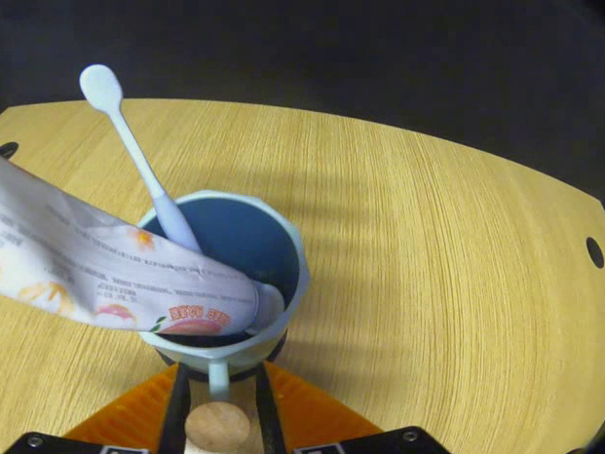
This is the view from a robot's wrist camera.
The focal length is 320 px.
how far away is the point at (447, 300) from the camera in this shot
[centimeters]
about 26.5cm
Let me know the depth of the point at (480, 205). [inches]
about 13.8in
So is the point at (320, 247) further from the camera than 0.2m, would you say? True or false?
true
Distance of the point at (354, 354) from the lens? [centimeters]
about 22.5cm
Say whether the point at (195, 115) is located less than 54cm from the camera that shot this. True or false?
true
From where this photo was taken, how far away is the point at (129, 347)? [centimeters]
about 19.2cm
